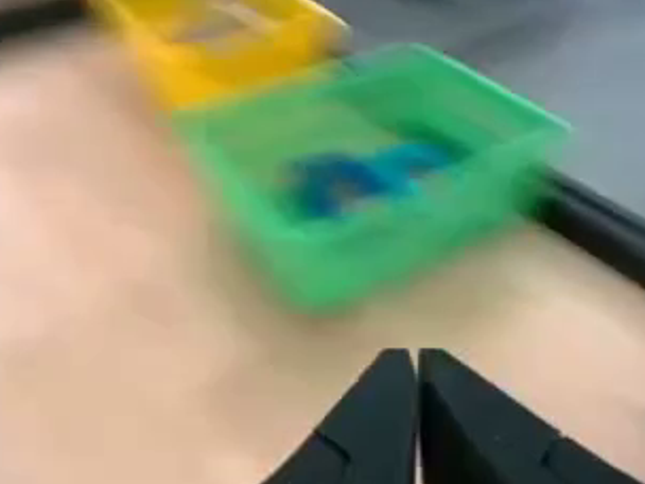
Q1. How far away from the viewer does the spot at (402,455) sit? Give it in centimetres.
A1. 7.0 centimetres.

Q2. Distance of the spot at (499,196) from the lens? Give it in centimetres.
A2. 32.1 centimetres.

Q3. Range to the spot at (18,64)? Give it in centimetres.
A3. 51.8 centimetres.

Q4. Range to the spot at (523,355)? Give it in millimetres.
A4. 285 millimetres.

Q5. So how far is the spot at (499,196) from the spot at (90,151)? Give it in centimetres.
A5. 24.7 centimetres.

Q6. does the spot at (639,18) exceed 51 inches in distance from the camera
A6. Yes.

